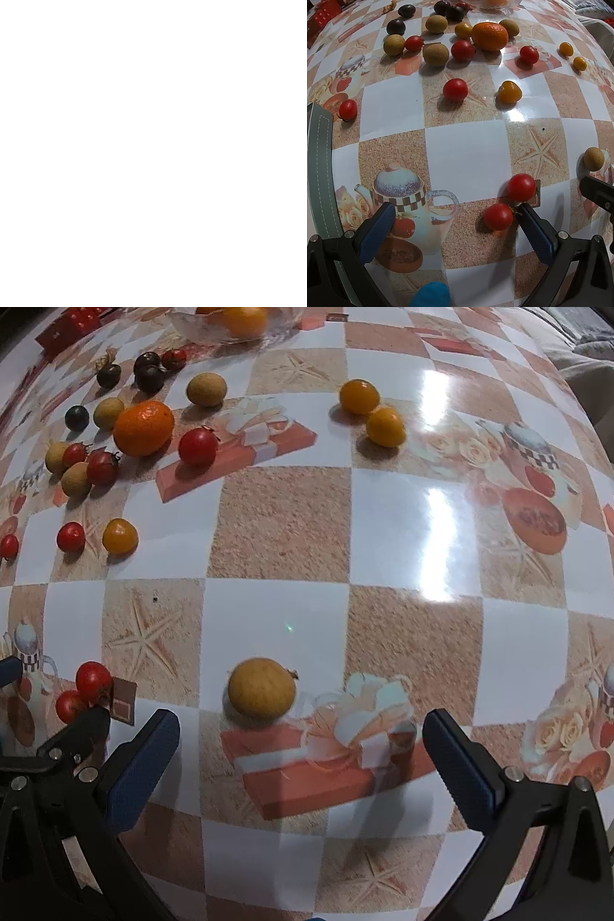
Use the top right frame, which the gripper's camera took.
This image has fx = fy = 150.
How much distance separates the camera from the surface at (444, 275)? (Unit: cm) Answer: 9.8 cm.
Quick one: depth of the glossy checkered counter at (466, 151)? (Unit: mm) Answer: 114 mm.
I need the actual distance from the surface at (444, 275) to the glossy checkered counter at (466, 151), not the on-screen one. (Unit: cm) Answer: 11.6 cm.
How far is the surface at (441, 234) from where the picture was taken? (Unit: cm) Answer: 10.4 cm.
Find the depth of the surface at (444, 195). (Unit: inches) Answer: 4.3 in.
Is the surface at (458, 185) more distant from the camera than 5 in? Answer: No.
